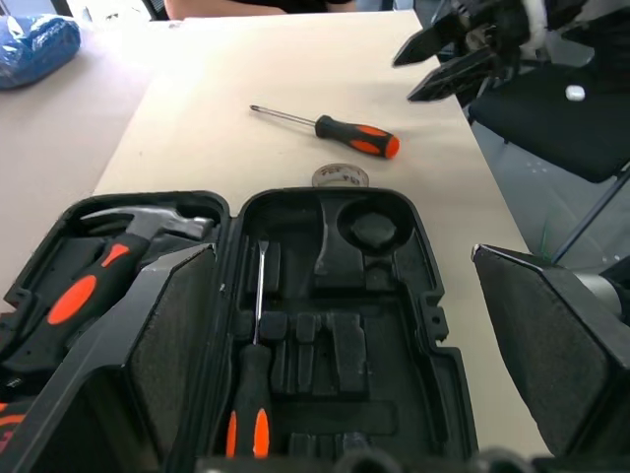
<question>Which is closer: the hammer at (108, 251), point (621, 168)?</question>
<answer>The hammer at (108, 251).</answer>
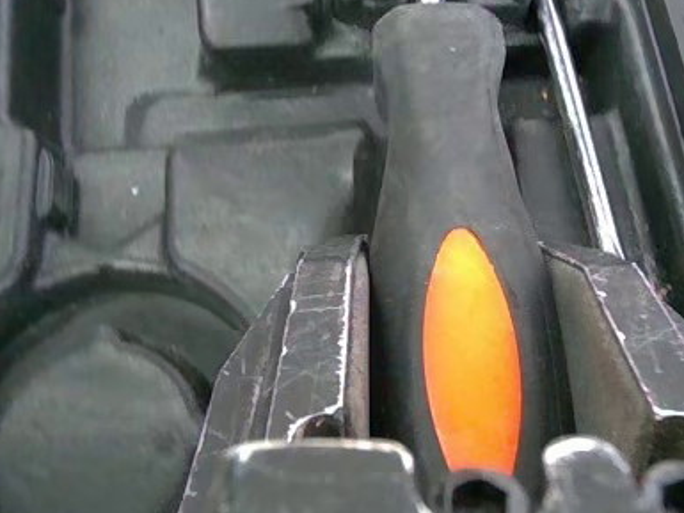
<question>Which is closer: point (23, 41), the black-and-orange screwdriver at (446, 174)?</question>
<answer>The black-and-orange screwdriver at (446, 174).</answer>
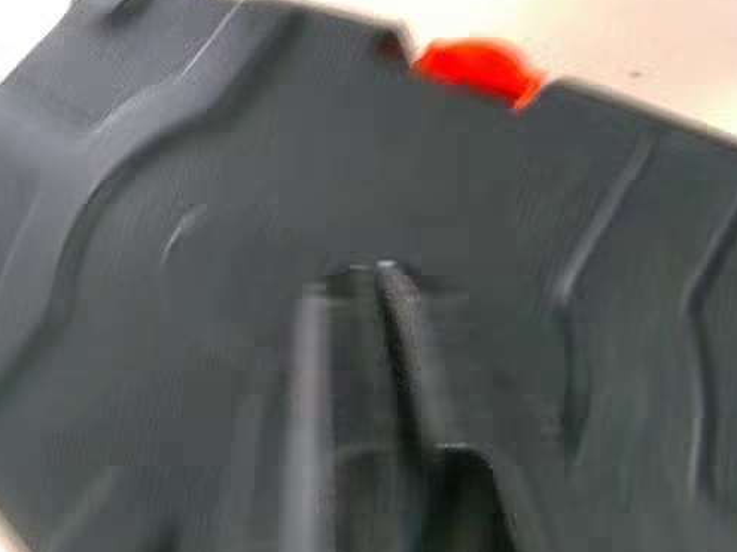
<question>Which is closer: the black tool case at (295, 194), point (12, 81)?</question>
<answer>The black tool case at (295, 194).</answer>
